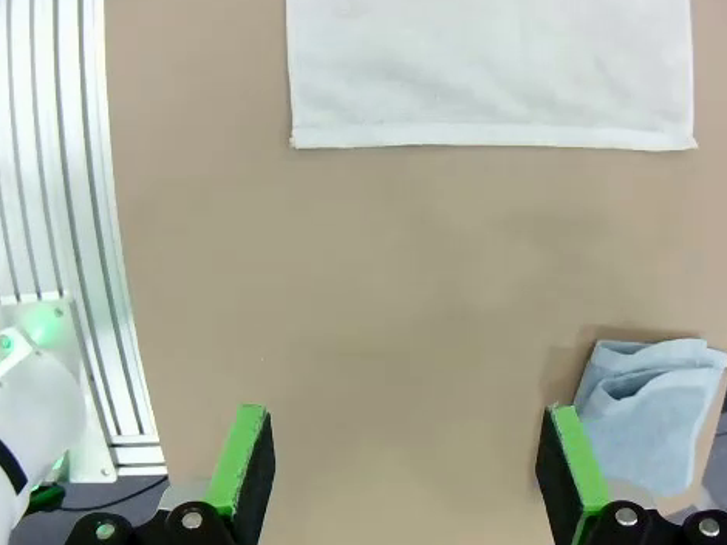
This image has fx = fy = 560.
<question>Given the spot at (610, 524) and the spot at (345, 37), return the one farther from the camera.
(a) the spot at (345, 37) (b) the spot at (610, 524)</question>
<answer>(a)</answer>
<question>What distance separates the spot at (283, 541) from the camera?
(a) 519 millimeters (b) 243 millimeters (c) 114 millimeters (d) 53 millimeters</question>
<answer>(a)</answer>
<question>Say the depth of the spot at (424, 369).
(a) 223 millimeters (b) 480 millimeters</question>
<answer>(b)</answer>
